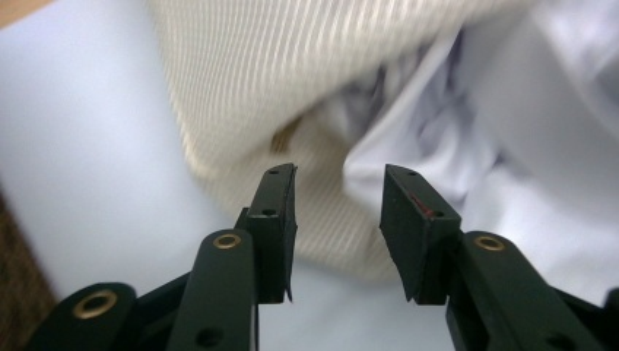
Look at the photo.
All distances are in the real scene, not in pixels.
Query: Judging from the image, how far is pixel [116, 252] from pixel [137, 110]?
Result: 9.4 centimeters.
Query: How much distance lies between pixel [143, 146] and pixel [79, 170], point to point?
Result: 4.2 centimeters.
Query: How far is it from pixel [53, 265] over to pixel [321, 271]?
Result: 15.2 centimeters.
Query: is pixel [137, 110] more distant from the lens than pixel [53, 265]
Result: Yes.
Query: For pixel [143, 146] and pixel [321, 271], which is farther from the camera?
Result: Pixel [143, 146].
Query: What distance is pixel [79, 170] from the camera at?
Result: 20.0 centimeters.
